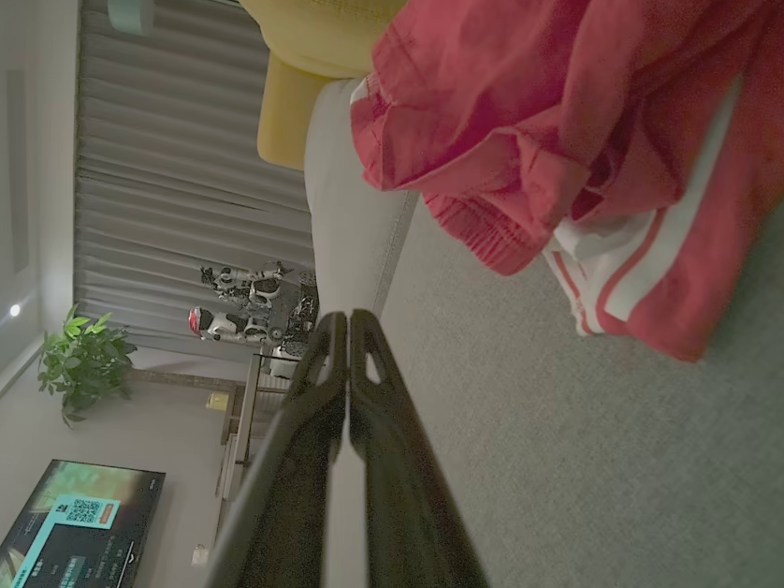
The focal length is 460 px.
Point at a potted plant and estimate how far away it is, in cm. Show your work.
Position in the image: (83, 358)
Edges: (49, 392), (126, 333)
Size in pixels = sqrt((126 - 49)**2 + (392 - 333)**2) = 97 px
Real size ~ 70.6 cm
Distance = focal length * real size / size in pixels = 460 * 70.6 / 97 = 334.8 cm
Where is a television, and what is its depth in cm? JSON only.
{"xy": [70, 545], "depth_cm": 246.9}
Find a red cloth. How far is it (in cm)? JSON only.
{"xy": [536, 133], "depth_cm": 12.6}
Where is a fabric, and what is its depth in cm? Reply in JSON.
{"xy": [182, 206], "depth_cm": 383.3}
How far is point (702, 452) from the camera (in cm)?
13.5
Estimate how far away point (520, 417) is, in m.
0.21
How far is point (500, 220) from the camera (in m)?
0.18
